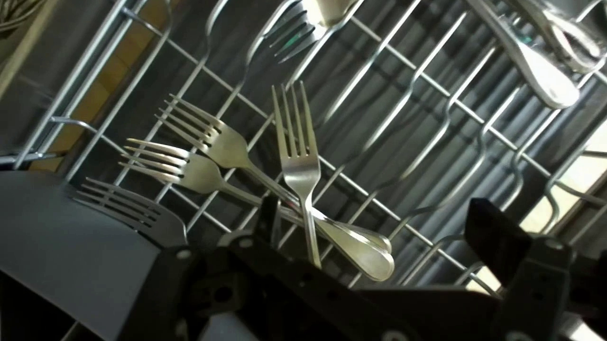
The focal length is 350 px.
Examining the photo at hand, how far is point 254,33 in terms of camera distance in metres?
0.26

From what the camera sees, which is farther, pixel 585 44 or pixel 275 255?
pixel 585 44

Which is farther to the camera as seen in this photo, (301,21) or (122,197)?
(122,197)

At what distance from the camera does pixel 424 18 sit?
24.6 centimetres

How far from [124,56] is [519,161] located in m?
0.29

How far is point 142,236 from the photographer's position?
0.853 ft

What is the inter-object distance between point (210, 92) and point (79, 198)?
119 mm

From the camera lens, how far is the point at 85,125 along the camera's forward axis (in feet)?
0.83

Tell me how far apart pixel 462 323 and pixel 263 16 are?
0.785 feet

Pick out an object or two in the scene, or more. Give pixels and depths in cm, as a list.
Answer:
- crossing fork [302,174]: 24.1 cm
- paired fork [231,146]: 25.2 cm

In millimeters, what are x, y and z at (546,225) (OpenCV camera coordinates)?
(173, 39, 250)

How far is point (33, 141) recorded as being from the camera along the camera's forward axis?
0.22 m

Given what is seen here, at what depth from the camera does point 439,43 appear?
24.5 centimetres

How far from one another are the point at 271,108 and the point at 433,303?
19.5 centimetres

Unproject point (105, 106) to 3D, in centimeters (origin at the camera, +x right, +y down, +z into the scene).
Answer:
(-14.8, -4.8, 25.8)

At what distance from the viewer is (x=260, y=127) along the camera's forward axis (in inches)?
10.21

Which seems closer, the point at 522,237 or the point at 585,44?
the point at 522,237

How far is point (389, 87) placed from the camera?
0.26 meters
